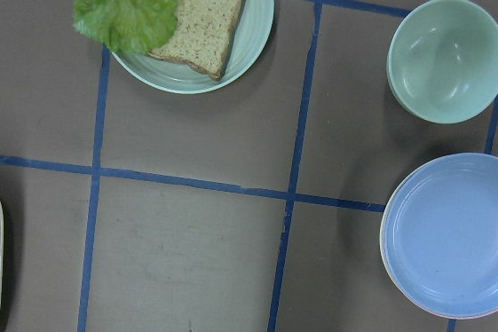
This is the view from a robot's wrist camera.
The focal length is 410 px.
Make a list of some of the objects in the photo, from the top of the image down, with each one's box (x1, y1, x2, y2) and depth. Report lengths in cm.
1. bread slice: [148, 0, 244, 81], 47.4 cm
2. green lettuce leaf: [73, 0, 178, 53], 45.8 cm
3. pale green plate: [113, 0, 274, 94], 48.7 cm

